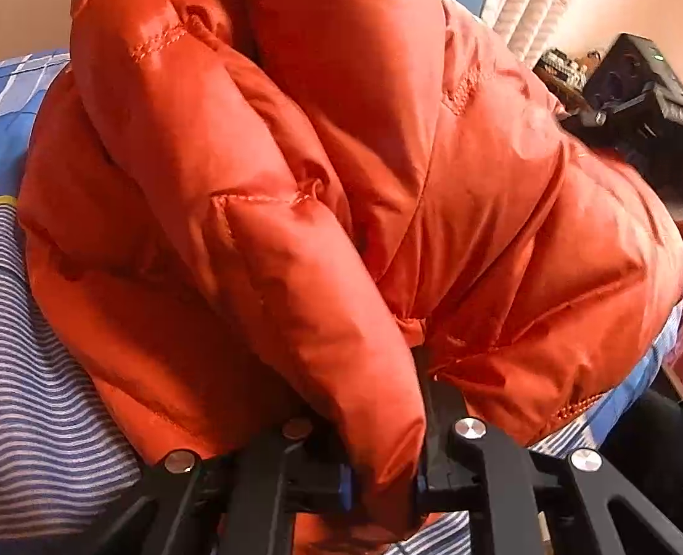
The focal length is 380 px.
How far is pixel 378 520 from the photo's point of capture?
0.08 m

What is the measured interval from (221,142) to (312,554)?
0.338ft

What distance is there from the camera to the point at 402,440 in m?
0.07

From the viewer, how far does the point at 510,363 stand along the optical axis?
9.6 cm

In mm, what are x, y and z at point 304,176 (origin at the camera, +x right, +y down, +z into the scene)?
(-8, -21, 78)

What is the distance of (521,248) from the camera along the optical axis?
0.10 metres

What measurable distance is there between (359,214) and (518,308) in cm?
5.2

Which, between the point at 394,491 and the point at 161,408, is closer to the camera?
the point at 394,491

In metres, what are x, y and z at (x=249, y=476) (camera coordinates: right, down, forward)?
(-0.019, 0.040, 0.067)

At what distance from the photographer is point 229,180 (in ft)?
0.23

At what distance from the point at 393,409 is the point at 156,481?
54 millimetres

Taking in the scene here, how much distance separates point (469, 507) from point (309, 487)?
0.112 ft

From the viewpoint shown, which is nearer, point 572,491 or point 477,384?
point 572,491

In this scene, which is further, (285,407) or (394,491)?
(285,407)

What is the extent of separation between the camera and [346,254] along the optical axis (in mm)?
77

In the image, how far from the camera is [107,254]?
0.318ft

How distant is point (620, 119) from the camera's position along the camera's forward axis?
0.14 m

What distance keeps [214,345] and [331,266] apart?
48mm

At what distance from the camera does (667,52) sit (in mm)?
1862

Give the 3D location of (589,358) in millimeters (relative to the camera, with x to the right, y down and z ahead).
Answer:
(70, 24, 90)

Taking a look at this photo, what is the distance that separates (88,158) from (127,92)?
2.5cm
